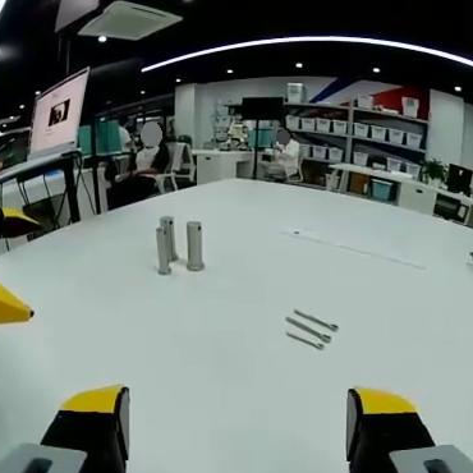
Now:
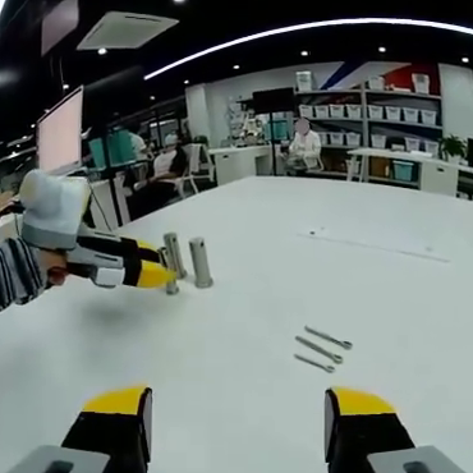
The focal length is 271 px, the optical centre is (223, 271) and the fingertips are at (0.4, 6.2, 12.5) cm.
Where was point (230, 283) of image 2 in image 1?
[221, 268]
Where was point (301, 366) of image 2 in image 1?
[291, 343]
